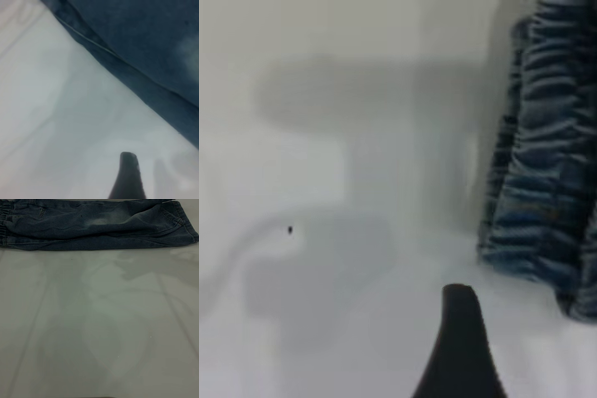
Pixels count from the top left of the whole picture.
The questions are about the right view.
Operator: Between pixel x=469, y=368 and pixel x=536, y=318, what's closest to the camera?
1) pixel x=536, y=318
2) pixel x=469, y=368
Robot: 2
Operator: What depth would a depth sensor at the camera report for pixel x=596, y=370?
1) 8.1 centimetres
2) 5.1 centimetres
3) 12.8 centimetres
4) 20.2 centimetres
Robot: 4
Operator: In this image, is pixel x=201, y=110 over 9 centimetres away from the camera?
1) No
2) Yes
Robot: 2
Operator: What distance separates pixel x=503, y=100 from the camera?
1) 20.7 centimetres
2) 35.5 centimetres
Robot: 1
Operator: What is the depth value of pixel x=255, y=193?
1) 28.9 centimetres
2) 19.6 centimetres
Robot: 2
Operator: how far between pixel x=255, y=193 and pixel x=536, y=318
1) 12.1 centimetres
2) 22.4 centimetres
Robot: 1
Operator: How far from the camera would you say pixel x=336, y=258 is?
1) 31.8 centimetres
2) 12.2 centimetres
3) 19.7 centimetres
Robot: 3
